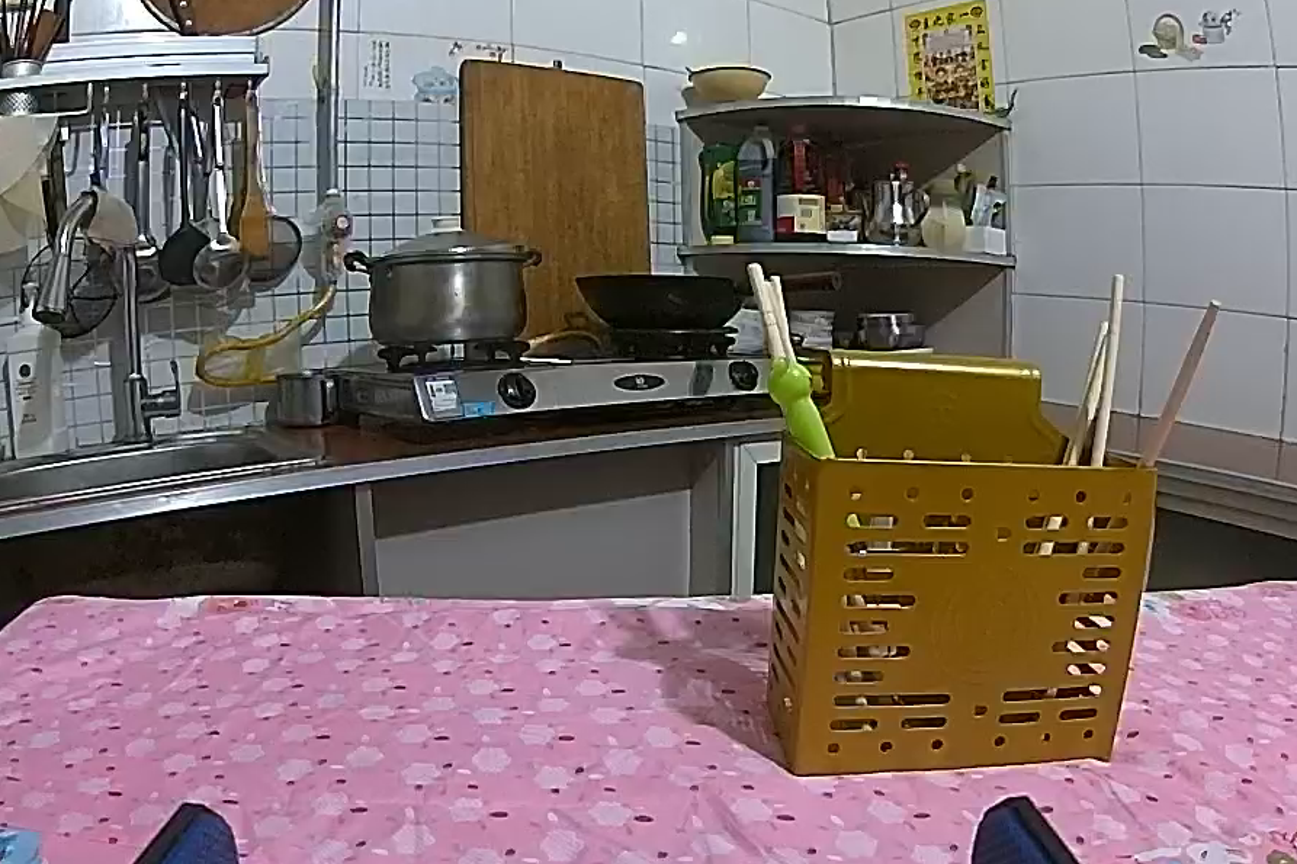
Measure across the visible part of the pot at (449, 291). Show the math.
Real span ~ 23.2 cm
Edges: (370, 301), (525, 288)
Span in the image = sqrt((525 - 370)**2 + (301 - 288)**2) = 156 px
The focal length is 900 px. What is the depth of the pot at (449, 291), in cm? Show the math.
Depth = focal length * real span / span in the image = 900 * 23.2 / 156 = 133.8 cm
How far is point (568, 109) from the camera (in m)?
1.67
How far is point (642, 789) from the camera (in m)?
0.34
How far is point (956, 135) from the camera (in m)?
1.74
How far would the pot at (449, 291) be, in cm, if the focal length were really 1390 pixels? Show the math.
Depth = focal length * real span / span in the image = 1390 * 23.2 / 156 = 206.7 cm
